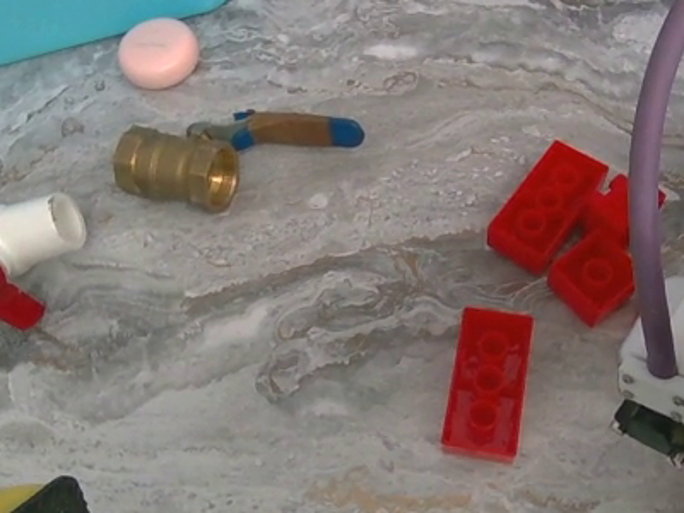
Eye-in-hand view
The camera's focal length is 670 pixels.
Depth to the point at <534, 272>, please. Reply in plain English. Roughly 32.5 cm.
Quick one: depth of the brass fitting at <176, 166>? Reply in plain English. 35.6 cm.
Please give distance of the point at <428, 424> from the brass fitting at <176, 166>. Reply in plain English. Around 18.3 cm, point to point.
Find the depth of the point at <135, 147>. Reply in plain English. Around 36.2 cm.
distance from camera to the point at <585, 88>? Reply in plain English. Around 38.1 cm.
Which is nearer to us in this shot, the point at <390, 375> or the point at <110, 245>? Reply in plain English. Closer: the point at <390, 375>
